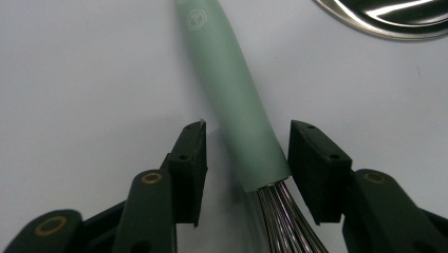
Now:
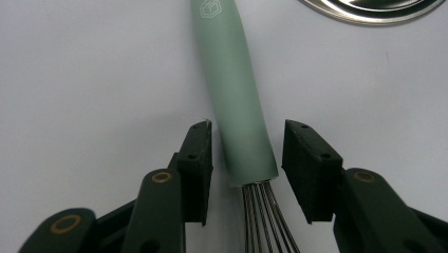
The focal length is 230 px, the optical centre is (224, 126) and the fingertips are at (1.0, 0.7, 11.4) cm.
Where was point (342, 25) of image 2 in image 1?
[369, 39]
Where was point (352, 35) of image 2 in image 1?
[380, 49]
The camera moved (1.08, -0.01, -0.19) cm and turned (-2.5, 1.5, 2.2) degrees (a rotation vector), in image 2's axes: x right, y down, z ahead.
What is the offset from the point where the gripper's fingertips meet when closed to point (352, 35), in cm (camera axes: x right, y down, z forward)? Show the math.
Same point in image 1: (380, 49)
Lens distortion: small
With the camera's turn undone = (380, 49) rotated by (2.5, -1.5, -2.2) degrees = (371, 33)
Parallax in x = 371 - 352 = 19 px
Pixels from centre = 371 - 224 = 147 px
Depth = (focal length * move right - pixels from centre * move ahead) / parallax = (230 * 1.08 - 147 * (-0.19)) / 19 = (248.4 - (-27.93)) / 19 = 276.33 / 19 = 14.5 cm
Right of the camera = (x - centre x) * depth / focal length = (352 - 224) * 14.5 / 230 = 8.1 cm
Down from the camera = (y - centre y) * depth / focal length = (35 - 126) * 14.5 / 230 = -5.7 cm
From the fingertips = (right, down, depth) - fingertips = (8.1, -5.7, 14.5) - (1.0, 0.7, 11.4) = (7.1, -6.4, 3.1) cm
Would closing now pinch that exact spot? no
